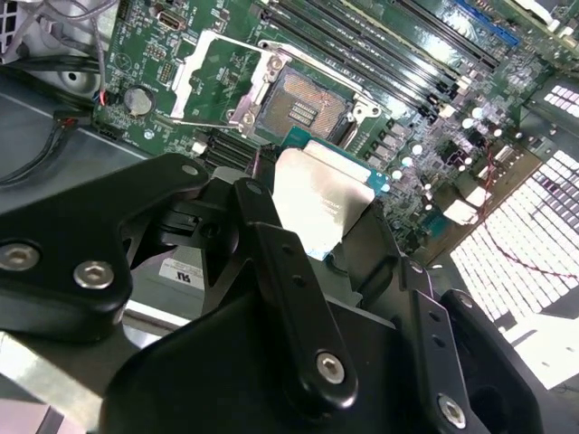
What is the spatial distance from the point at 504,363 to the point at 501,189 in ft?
0.737

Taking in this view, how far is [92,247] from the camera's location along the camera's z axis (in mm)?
66

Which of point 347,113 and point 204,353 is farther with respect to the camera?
point 347,113

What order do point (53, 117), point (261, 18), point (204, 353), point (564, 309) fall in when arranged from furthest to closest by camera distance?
point (53, 117)
point (261, 18)
point (564, 309)
point (204, 353)

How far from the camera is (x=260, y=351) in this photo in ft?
0.222

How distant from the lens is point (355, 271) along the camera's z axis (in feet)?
0.463

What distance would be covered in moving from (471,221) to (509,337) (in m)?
0.105

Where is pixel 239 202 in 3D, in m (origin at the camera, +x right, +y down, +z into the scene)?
(-0.014, -0.004, 0.103)

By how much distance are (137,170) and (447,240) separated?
0.282 m

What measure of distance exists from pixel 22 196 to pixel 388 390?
0.225 metres

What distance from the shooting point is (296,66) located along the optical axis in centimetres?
25.2

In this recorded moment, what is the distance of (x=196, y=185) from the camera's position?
10.1 cm

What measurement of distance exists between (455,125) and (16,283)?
0.956 ft

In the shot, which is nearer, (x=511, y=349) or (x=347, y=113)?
(x=511, y=349)

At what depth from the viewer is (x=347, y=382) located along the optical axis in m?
0.061

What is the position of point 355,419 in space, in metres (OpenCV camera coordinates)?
(0.012, 0.037, 0.063)

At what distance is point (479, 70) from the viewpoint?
25.2 centimetres

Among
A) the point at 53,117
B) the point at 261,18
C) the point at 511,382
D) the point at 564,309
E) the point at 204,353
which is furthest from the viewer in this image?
the point at 53,117

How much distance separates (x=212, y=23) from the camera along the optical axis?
0.787 feet

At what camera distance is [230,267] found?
97 mm

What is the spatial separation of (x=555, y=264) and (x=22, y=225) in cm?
26.5

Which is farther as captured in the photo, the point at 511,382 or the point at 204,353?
the point at 511,382

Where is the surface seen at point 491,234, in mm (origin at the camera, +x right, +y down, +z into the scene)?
(155, 15, 272)
